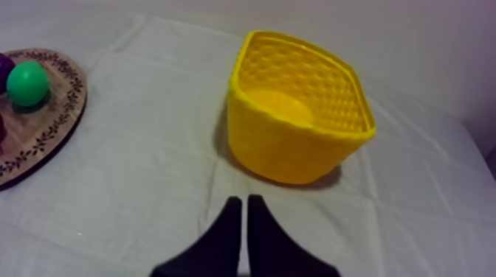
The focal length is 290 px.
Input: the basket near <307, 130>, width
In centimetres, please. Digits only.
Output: 15.7
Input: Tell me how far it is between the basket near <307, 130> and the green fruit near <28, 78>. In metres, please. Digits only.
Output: 0.348
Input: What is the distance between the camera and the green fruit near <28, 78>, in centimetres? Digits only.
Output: 27.7
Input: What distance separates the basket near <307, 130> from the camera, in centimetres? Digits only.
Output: 27.2
